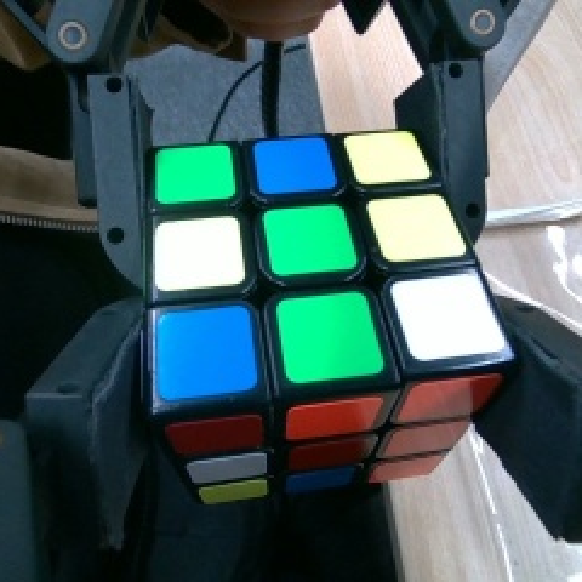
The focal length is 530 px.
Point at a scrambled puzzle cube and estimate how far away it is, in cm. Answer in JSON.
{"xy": [328, 357], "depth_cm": 7.6}
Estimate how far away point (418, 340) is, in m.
0.077
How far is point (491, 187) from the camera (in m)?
0.289
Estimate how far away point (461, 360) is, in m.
0.076
